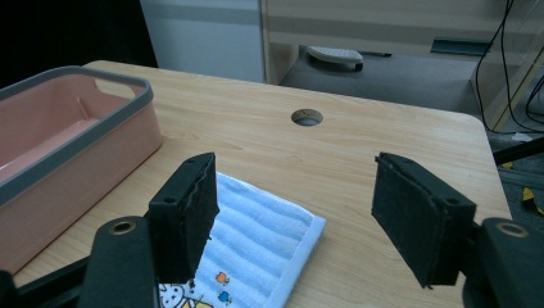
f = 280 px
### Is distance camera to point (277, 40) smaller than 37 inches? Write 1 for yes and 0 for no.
0

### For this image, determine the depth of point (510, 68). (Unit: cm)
115.3 centimeters

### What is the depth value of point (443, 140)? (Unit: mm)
378 millimeters

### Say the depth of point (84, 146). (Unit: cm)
28.0 centimeters

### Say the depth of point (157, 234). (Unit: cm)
6.9 centimeters

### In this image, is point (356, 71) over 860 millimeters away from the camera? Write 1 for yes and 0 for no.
1

